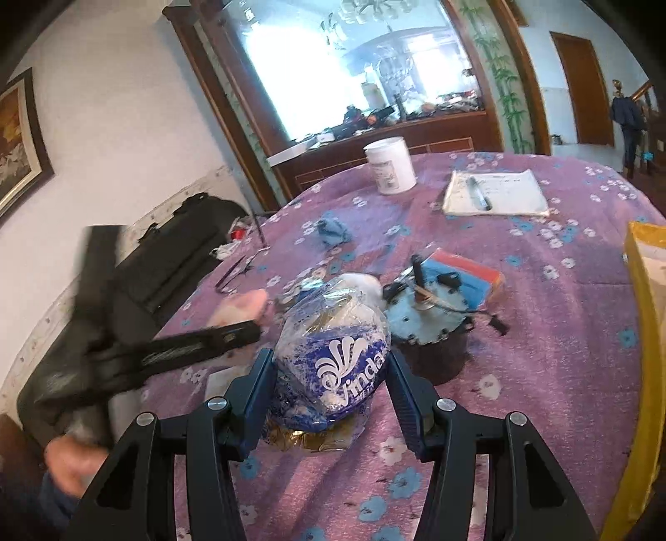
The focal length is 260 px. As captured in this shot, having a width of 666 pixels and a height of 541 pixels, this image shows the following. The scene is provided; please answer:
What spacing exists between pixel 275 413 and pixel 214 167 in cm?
189.3

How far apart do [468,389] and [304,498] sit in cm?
13.7

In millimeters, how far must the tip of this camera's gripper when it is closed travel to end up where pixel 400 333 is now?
51

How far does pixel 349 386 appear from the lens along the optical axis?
99 millimetres

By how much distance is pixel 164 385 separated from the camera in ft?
0.925

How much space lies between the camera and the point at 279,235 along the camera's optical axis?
0.530m

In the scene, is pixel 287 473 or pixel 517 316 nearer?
pixel 287 473

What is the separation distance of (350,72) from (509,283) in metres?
1.423

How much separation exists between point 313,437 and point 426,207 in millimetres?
388

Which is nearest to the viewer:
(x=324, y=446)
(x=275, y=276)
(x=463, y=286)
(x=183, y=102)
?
(x=324, y=446)

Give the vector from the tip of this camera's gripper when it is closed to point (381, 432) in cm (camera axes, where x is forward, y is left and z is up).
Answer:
(2.4, -3.6, -6.3)

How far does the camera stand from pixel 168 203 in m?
1.309

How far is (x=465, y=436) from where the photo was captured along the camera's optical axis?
0.057 meters

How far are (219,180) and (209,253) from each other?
0.671 meters

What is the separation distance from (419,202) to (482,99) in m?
0.864

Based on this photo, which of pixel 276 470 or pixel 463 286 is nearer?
pixel 276 470

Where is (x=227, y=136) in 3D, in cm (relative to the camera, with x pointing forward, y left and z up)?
(137.5, 66.8, 99.7)

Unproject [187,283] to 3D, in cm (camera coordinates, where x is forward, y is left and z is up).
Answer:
(120.7, 74.7, 2.4)

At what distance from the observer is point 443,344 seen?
14.0cm

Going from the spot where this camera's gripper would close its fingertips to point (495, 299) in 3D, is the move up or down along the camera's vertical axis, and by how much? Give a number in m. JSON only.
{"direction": "up", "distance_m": 0.026}

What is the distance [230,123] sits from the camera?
135.1cm

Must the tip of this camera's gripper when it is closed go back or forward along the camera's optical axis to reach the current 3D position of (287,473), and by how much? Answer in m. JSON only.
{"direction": "forward", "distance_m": 0.020}

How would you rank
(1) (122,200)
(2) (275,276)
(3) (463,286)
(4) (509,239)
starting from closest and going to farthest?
(3) (463,286) → (4) (509,239) → (2) (275,276) → (1) (122,200)

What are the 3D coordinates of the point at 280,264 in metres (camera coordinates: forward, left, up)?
(0.423, 0.080, 0.040)

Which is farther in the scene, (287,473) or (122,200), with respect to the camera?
(122,200)

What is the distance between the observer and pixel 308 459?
15.5 cm

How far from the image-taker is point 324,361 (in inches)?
4.07
